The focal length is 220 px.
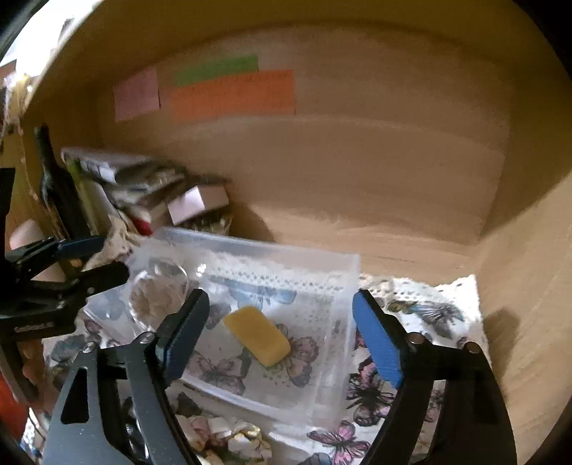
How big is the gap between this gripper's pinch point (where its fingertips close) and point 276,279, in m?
0.154

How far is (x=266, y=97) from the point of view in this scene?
25.2 cm

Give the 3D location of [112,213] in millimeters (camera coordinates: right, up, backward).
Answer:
(-279, 40, -289)

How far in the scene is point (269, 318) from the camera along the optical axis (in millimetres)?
242

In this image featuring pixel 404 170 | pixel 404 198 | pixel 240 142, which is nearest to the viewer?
pixel 404 170

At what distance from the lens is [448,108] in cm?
18.1

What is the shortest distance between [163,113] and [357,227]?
1.236 ft

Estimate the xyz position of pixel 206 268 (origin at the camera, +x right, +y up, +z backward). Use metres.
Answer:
(-0.107, -0.044, -0.305)

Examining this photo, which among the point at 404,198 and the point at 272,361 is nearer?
the point at 272,361

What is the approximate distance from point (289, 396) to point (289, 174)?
277mm

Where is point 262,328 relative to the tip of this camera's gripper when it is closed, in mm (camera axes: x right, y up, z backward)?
(-18, -49, -66)

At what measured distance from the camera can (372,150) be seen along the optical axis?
254mm

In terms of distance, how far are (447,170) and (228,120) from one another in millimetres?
319

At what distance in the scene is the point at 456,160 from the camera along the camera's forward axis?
0.701 ft

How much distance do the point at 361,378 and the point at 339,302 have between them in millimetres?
99

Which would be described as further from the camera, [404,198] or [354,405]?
[404,198]

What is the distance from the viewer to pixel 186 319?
8.4 centimetres

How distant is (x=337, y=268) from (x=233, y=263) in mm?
141

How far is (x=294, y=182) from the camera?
0.315m

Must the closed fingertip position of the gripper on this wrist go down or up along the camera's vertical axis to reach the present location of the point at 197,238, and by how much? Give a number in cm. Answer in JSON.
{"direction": "up", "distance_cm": 3.5}

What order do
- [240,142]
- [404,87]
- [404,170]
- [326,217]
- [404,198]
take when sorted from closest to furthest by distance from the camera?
[404,87] → [404,170] → [404,198] → [240,142] → [326,217]

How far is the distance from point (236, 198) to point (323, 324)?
24.0 centimetres

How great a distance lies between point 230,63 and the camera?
231mm

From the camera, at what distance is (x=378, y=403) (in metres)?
0.150

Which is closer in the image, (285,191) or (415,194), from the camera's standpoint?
(415,194)

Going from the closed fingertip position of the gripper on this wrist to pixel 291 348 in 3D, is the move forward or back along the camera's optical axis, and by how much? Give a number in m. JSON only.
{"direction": "forward", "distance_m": 0.080}

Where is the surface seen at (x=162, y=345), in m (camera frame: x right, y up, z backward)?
(-0.043, -0.040, -0.066)
